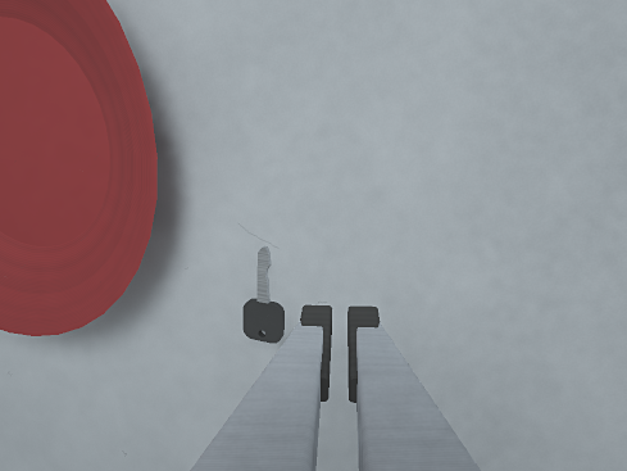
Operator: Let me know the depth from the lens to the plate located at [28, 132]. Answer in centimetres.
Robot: Roughly 22.0 cm
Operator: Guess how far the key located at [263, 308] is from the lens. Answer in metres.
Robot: Roughly 0.201 m
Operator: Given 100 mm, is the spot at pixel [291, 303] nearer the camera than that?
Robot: No
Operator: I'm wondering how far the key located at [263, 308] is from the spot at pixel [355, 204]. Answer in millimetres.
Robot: Roughly 70 mm
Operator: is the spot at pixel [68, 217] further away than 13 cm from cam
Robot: Yes
